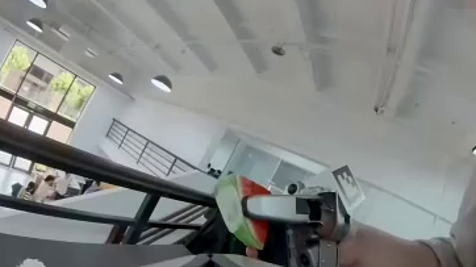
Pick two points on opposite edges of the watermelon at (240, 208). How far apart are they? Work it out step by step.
Actual span: about 6.8 cm
Endpoints: (239, 239), (243, 176)
Span in pixels = sqrt((243 - 239)^2 + (239 - 176)^2) = 63 px
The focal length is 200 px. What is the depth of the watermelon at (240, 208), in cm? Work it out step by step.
Distance = focal length * actual span / span in pixels = 200 * 6.8 / 63 = 21.6 cm
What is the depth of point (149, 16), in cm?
383.3
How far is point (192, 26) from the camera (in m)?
3.829
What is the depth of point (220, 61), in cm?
465.4
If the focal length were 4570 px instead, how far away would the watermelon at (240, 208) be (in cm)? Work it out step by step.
Distance = focal length * actual span / span in pixels = 4570 * 6.8 / 63 = 493.3 cm
